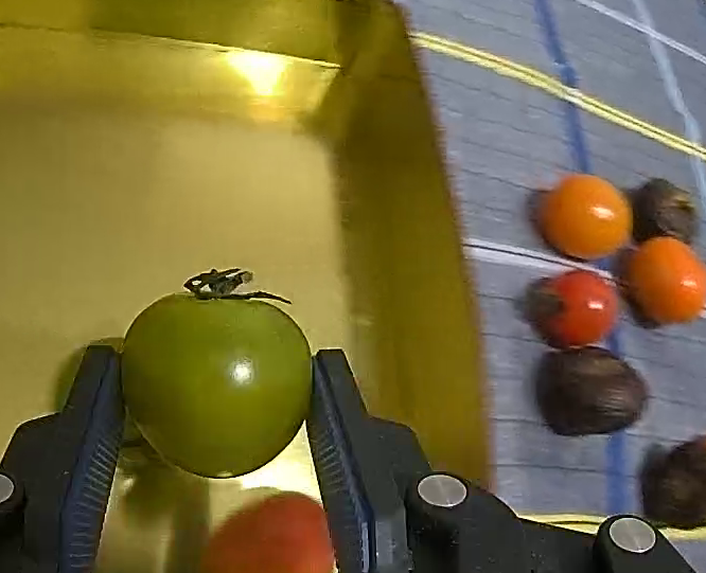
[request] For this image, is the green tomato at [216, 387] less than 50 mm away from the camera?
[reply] no
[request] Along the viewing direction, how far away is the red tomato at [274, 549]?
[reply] 162 mm
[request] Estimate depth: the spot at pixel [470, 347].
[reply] 184 mm
